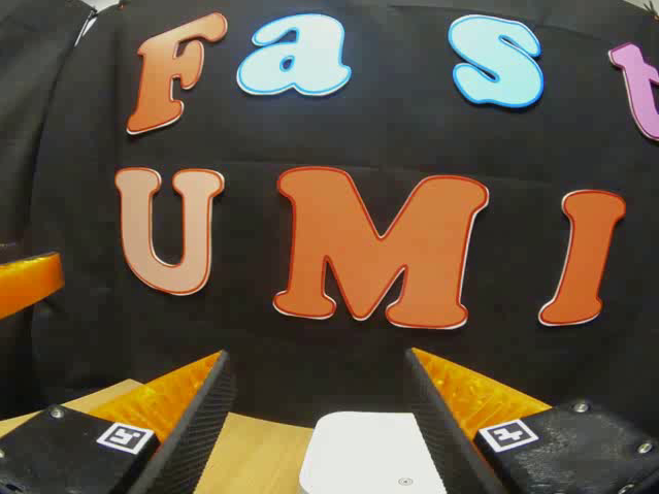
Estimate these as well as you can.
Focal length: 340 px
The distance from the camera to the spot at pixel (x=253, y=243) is 52.6 centimetres.
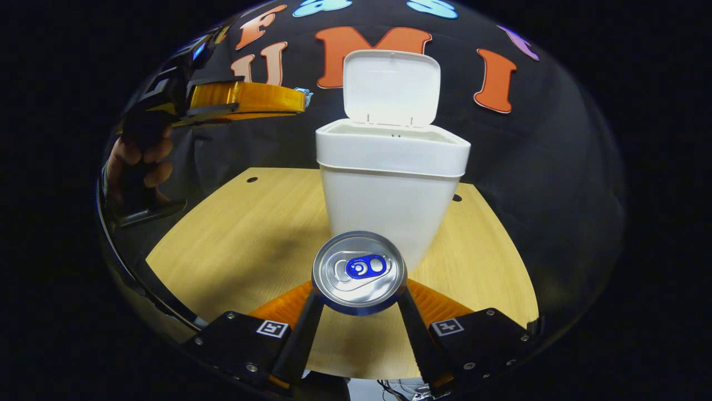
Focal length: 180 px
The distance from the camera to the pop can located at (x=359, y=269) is 10.9 centimetres.
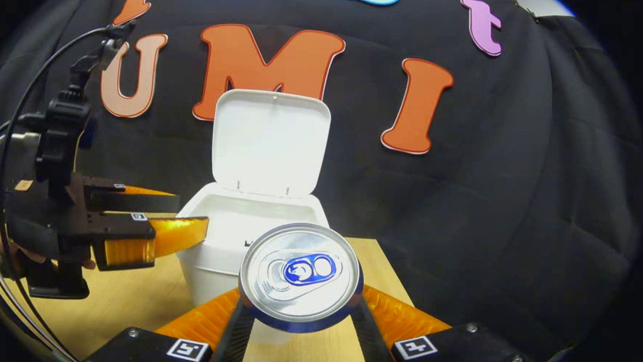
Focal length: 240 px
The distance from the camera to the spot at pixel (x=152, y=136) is 44.8 centimetres.
